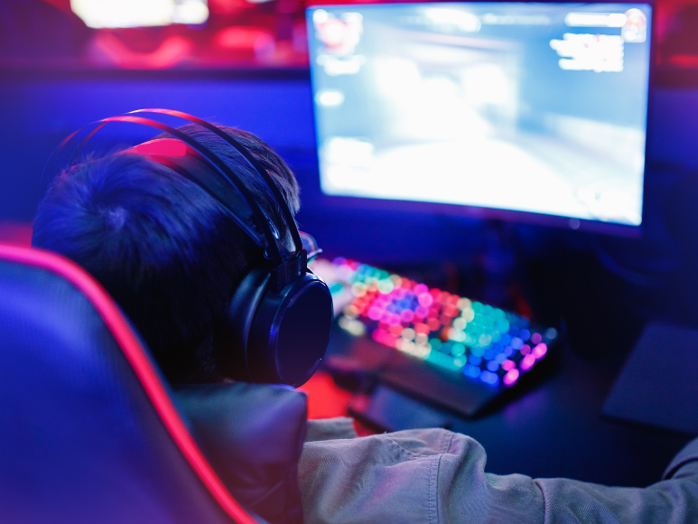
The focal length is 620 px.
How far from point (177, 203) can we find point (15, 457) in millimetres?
164

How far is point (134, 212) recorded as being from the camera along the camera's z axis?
39cm

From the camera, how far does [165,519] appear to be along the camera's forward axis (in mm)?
312

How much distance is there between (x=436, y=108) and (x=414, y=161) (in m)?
0.10

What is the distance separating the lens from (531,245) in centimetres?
118

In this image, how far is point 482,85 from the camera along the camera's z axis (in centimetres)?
98

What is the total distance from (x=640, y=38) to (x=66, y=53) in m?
1.73

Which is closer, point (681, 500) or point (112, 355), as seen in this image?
point (112, 355)

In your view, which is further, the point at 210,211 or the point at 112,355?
the point at 210,211

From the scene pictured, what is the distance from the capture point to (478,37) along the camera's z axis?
0.95 meters

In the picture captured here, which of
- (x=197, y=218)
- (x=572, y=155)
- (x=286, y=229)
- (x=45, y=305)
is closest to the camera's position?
(x=45, y=305)

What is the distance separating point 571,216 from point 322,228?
1.78ft

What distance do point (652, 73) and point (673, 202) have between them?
231mm

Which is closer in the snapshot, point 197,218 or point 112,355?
point 112,355

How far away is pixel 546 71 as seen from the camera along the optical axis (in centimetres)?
91

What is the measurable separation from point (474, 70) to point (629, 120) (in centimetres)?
25

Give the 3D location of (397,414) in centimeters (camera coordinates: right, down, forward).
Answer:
(6, 19, 77)

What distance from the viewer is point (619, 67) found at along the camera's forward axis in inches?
33.4

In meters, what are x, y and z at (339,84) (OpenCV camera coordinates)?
(-0.02, -0.31, 1.09)

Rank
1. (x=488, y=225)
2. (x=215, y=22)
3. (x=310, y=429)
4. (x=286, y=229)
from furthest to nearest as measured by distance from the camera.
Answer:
(x=215, y=22)
(x=488, y=225)
(x=310, y=429)
(x=286, y=229)

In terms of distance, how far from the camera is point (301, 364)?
0.50 m

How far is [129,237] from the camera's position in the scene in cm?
38

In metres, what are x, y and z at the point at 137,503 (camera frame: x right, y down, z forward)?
(-0.10, 0.12, 0.31)
